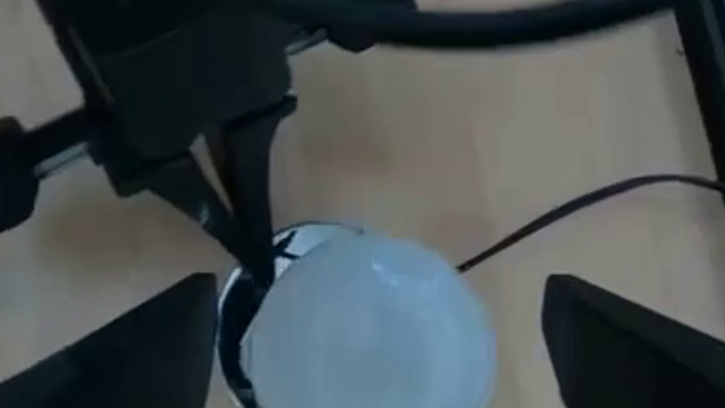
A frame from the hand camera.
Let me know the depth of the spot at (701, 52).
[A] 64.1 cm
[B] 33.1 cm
B
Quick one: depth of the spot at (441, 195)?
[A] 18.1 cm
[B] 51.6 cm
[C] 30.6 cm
C
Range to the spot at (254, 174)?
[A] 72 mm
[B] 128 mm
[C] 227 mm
C
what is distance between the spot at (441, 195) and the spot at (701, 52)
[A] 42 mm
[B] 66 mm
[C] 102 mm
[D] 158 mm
D
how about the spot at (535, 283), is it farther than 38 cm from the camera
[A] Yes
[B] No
B
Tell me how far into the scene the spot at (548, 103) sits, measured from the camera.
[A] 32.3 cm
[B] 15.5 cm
A
